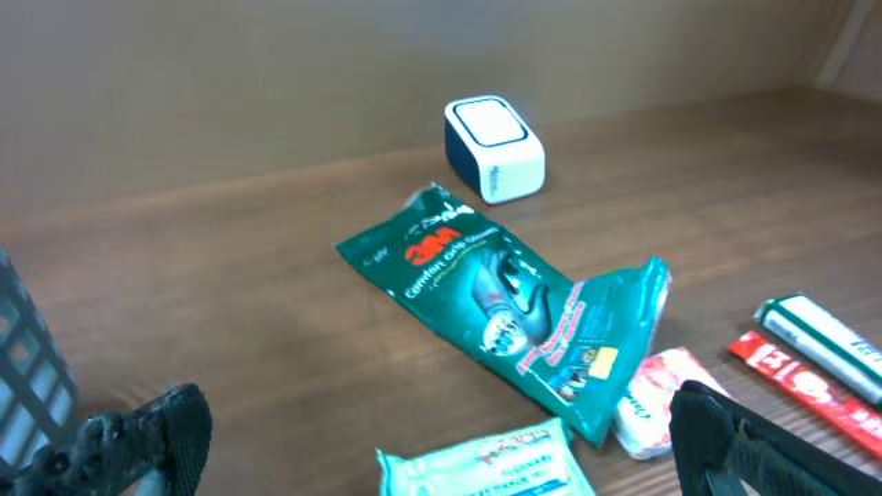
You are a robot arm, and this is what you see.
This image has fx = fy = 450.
Input: What tool-frame translation puts the tip on the red packet near column 841, row 408? Give it in centimetres.
Output: That's 26.4 cm right, 15.0 cm down and 14.6 cm forward.
